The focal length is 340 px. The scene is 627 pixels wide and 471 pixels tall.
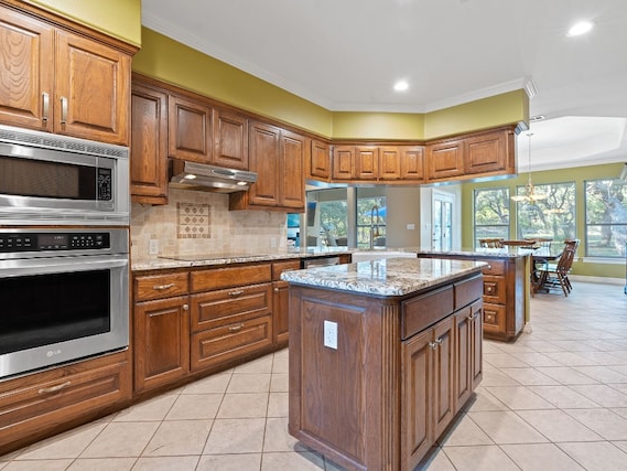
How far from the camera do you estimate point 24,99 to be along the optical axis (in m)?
1.72

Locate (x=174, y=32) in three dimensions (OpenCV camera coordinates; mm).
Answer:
(-1104, -1611, 2700)

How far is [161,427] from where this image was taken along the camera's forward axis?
1981mm

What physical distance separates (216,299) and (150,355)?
1.93ft

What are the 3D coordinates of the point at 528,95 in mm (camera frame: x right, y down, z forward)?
(2394, -1561, 3912)

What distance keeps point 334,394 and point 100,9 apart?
2.49m

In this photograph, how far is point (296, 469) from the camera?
5.42 feet

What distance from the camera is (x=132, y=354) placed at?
2.14m

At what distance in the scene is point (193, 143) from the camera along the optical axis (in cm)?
286

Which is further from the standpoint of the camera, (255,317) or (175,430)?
(255,317)

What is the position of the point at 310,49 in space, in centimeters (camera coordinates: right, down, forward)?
(-3, -164, 304)

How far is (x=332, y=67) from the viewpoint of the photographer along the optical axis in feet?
11.1

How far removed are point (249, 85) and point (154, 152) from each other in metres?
1.25

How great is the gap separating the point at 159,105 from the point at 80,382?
6.52 ft

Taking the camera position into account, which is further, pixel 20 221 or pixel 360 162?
pixel 360 162

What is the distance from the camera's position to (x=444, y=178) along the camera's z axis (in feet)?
14.1

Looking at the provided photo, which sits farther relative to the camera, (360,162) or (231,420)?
(360,162)

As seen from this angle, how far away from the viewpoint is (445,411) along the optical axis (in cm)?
181

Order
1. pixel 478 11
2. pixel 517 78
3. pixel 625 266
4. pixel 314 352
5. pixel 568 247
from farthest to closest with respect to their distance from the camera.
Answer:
1. pixel 625 266
2. pixel 568 247
3. pixel 517 78
4. pixel 478 11
5. pixel 314 352

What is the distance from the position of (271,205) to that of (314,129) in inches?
46.1

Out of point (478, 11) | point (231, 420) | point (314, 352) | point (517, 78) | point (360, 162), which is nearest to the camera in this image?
point (314, 352)

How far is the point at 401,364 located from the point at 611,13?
3060mm

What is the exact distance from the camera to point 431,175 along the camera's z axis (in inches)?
173
